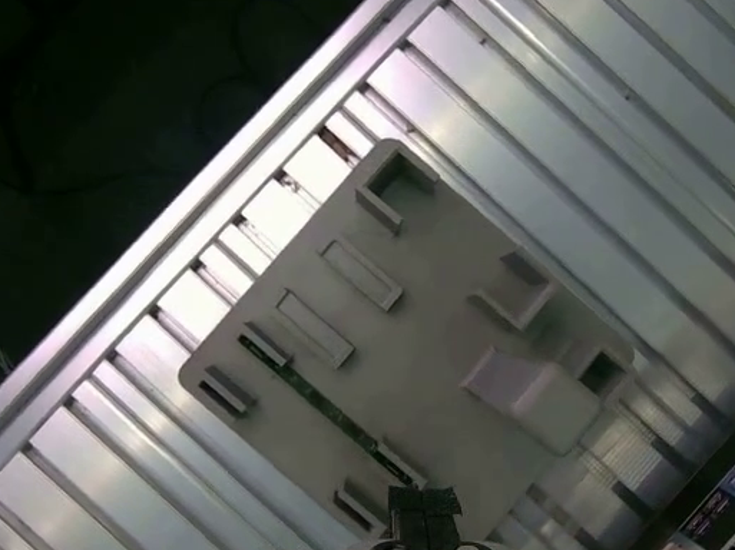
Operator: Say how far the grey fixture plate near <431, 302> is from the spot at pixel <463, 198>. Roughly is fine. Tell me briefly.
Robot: About 0.07 meters.
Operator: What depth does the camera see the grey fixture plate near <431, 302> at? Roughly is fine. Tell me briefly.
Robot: 0.36 meters from the camera.
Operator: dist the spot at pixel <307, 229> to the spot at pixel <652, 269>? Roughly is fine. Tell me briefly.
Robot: Close to 0.23 meters.
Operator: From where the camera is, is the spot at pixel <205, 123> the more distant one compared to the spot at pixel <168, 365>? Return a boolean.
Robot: true
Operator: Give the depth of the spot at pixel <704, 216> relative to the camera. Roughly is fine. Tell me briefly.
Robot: Approximately 0.37 meters.
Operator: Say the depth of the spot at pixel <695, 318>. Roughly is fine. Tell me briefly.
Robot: Around 0.37 meters.
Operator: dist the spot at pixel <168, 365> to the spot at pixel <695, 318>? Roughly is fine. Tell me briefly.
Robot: roughly 0.35 meters
